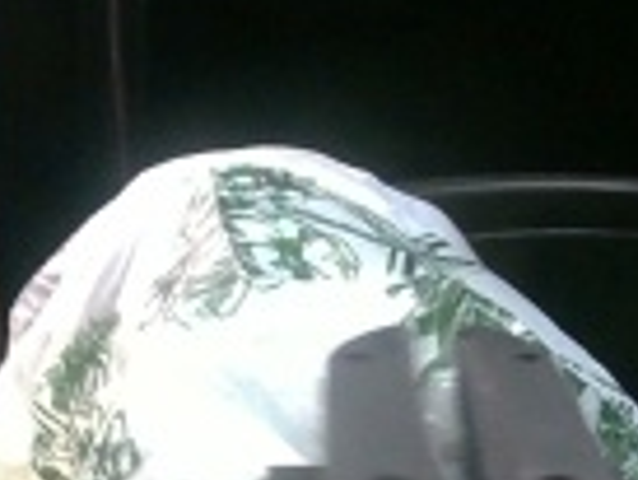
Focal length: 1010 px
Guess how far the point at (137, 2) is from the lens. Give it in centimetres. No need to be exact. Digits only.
163
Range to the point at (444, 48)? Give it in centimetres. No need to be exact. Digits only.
148
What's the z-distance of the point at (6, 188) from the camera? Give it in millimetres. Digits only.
1588
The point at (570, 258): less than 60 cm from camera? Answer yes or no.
yes
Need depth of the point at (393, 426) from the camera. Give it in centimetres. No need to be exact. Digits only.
9
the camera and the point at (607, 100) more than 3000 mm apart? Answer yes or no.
no
